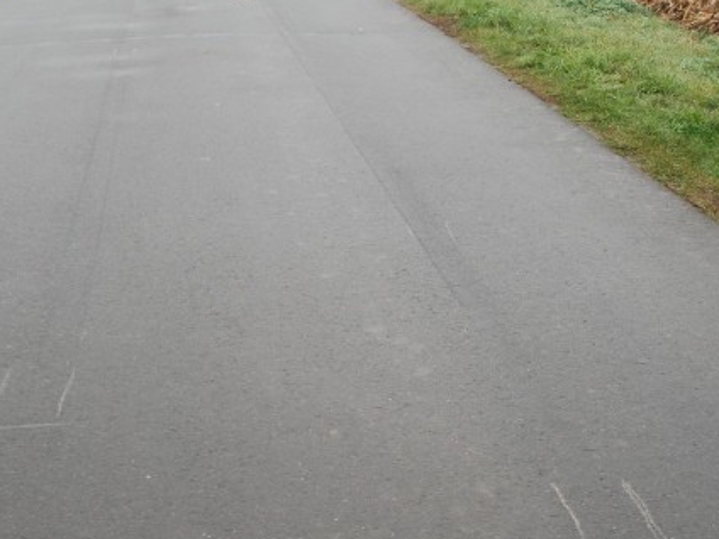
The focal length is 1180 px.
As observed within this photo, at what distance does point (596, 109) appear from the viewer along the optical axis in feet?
33.7

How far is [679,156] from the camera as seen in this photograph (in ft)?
28.8

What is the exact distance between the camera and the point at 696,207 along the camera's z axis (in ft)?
25.2

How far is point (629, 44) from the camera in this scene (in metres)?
13.2

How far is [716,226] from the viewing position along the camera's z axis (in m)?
7.34

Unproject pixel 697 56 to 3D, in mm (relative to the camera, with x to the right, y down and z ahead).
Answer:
(3603, -2272, 12962)

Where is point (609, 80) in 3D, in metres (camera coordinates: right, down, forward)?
(2.31, -1.75, 11.19)

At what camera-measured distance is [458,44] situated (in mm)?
13736

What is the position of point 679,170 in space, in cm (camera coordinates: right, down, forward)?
(223, -69, 846)

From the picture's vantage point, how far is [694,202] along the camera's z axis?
7.77m

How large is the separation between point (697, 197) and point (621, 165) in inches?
38.3

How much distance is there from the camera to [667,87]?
10.7 meters

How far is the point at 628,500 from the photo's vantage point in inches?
166
